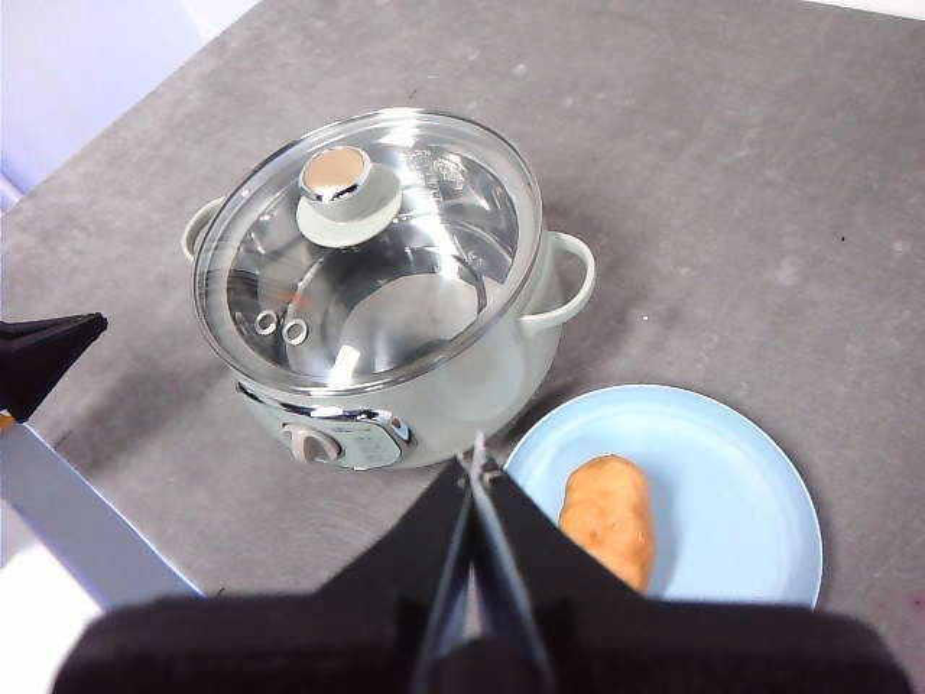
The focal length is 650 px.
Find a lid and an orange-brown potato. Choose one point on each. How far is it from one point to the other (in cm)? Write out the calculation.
Lid: pixel (351, 210), depth ≈ 39.8 cm
Orange-brown potato: pixel (604, 516), depth ≈ 38.8 cm
Gap across the image ≈ 23.9 cm
Depth gap = 39.8 - 38.8 = 1.0 cm
Total distance = √(gap across the image² + depth gap²) = √(23.9² + 1.0²) = 23.9 cm
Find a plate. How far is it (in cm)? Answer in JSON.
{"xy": [733, 513], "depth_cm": 42.3}
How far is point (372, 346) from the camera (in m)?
0.533
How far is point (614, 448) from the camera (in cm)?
46.0
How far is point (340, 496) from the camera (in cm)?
49.3
